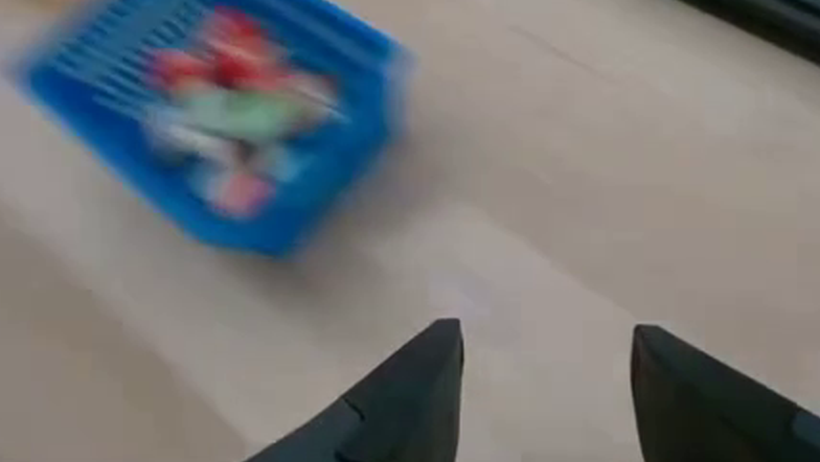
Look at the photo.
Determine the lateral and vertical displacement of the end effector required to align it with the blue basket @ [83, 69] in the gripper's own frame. Shift 211mm to the left and 27mm up.
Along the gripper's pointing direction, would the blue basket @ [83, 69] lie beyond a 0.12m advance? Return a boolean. true
